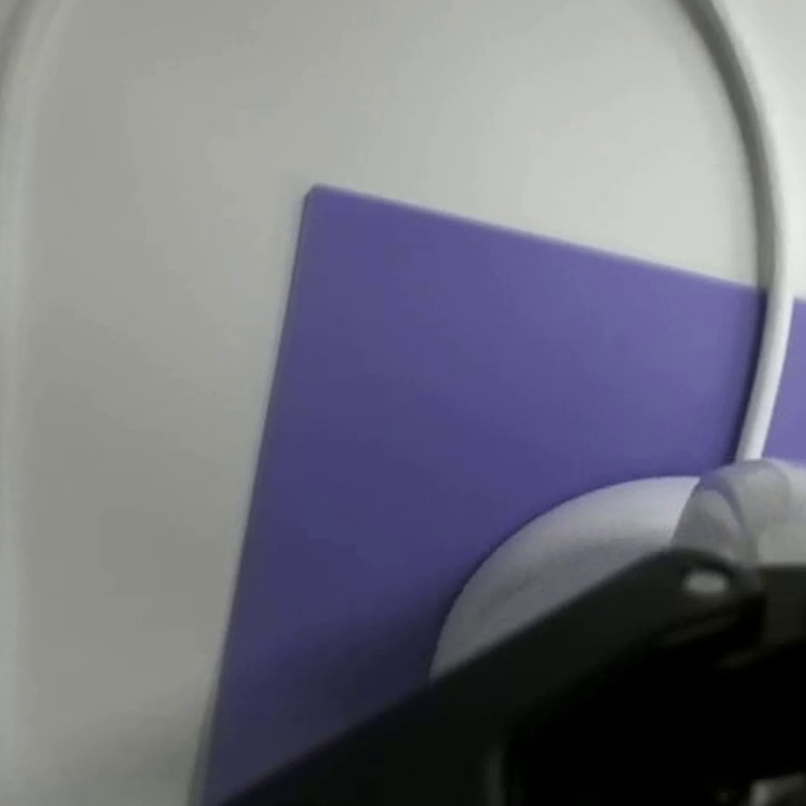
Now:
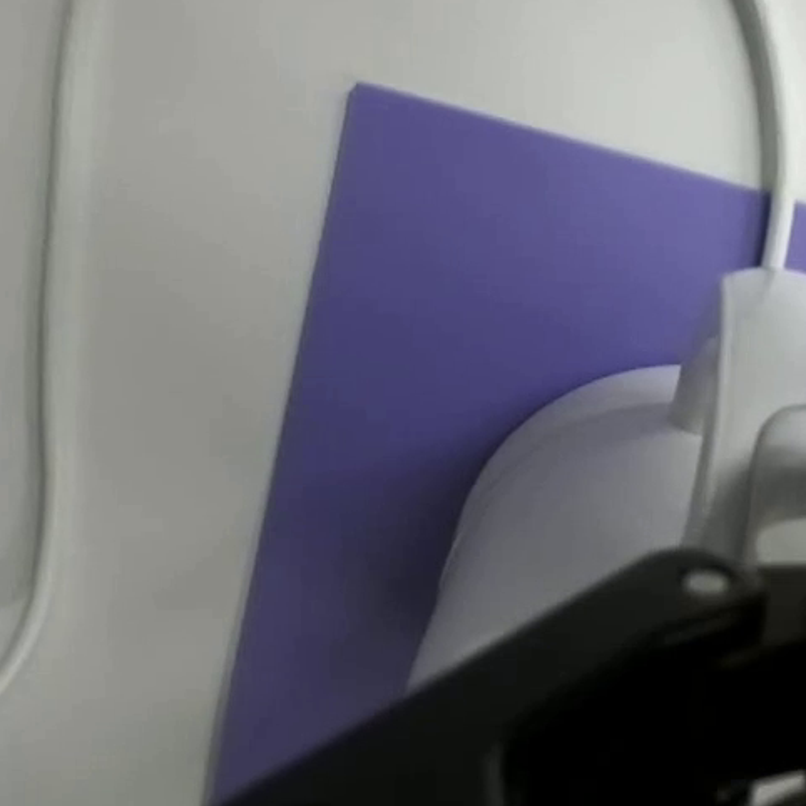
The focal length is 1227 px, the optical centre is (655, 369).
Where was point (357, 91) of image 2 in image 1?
[314, 195]
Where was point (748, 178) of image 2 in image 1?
[744, 275]
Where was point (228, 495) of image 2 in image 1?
[186, 630]
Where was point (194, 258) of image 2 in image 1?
[140, 379]
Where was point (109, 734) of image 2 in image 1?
out of view
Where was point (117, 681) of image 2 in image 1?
out of view
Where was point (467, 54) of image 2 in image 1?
[434, 153]
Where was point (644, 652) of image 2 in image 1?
on the gripper
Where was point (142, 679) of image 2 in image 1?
out of view
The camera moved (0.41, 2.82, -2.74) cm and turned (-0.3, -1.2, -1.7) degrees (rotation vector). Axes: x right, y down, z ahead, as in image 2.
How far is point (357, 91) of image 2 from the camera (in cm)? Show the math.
Match in image 1: (314, 195)
Lens distortion: small
Without the rotation = (314, 195) rotated by (0.3, 1.2, 1.7) degrees = (347, 180)
Disparity in y = 180 - 91 = 89 px
Pixels from centre = 180 - 369 = -189 px
Depth = (focal length * move down - pixels from centre * move ahead) / disparity = (1227 * 2.82 - (-189) * (-2.74)) / 89 = (3460.14 - 517.86) / 89 = 2942.28 / 89 = 33.1 cm
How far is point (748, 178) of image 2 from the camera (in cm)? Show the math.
Match in image 1: (744, 275)
Lens distortion: small
Without the rotation = (744, 275) rotated by (0.3, 1.2, 1.7) degrees = (773, 271)
Disparity in y = 271 - 178 = 93 px
Pixels from centre = 271 - 369 = -98 px
Depth = (focal length * move down - pixels from centre * move ahead) / disparity = (1227 * 2.82 - (-98) * (-2.74)) / 93 = (3460.14 - 268.52) / 93 = 3191.62 / 93 = 34.3 cm
